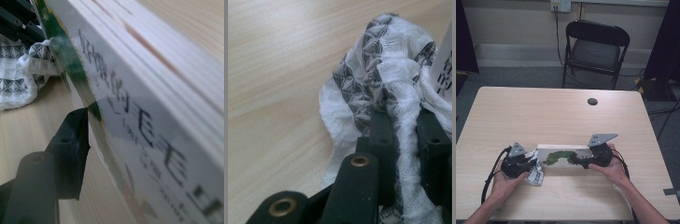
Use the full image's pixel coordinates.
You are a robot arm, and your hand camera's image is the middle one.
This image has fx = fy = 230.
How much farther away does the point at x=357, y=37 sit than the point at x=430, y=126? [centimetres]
10.3 centimeters
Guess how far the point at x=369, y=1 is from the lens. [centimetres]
21.1 centimeters
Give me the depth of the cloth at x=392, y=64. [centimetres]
9.2 centimeters
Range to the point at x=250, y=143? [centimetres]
13.2 centimeters
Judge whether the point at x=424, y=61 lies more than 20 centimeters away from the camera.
No
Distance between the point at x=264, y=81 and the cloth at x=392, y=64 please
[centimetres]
9.6 centimeters
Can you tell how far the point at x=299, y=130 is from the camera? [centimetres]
13.6 centimeters
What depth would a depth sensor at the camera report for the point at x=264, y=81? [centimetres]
15.7 centimeters
